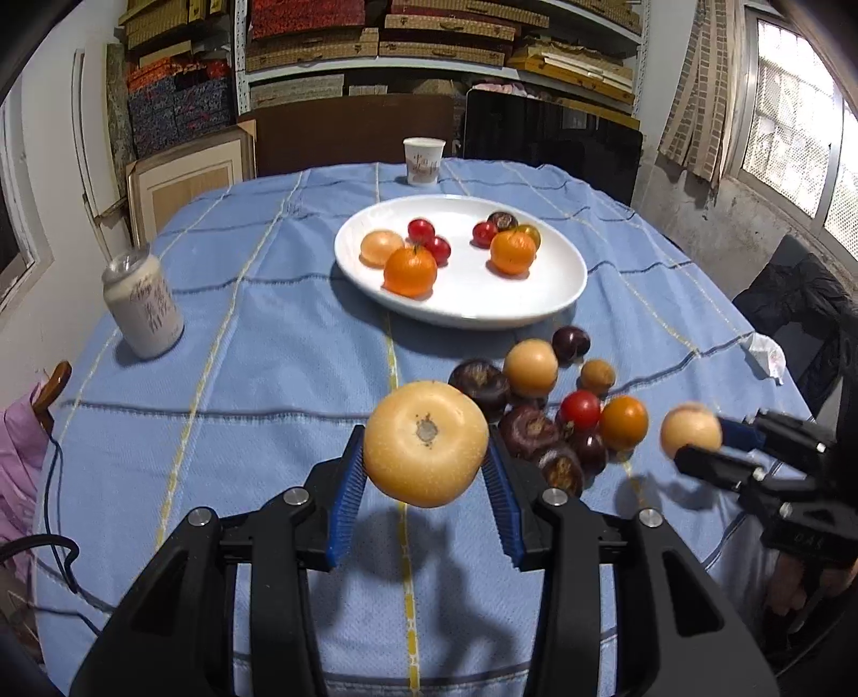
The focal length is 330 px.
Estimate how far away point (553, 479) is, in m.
0.157
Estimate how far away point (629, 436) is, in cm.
18.2
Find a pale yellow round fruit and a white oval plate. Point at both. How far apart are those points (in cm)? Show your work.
Pale yellow round fruit: at (427, 434), depth ≈ 10.0 cm
White oval plate: at (469, 296), depth ≈ 29.8 cm
Gap in the image plane ≈ 8.8 cm
Depth gap = 29.8 − 10.0 = 19.8 cm
Distance = √(gap in the image plane² + depth gap²) = √(8.8² + 19.8²) = 21.7 cm
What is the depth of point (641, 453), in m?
0.198
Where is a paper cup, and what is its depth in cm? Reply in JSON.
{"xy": [421, 151], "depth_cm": 48.3}
